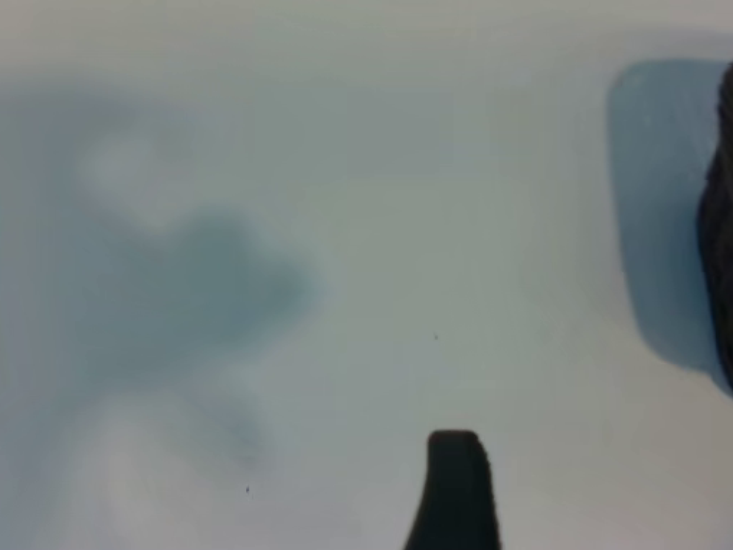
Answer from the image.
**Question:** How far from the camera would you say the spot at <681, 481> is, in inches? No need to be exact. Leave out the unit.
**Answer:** 16

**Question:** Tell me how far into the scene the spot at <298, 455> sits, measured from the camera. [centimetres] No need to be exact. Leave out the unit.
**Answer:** 39

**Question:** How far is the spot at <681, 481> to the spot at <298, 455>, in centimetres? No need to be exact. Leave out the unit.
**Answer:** 21

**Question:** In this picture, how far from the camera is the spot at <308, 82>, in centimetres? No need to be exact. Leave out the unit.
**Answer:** 45

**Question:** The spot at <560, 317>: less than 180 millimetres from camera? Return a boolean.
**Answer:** False

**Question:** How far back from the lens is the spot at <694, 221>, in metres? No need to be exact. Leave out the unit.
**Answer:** 0.47

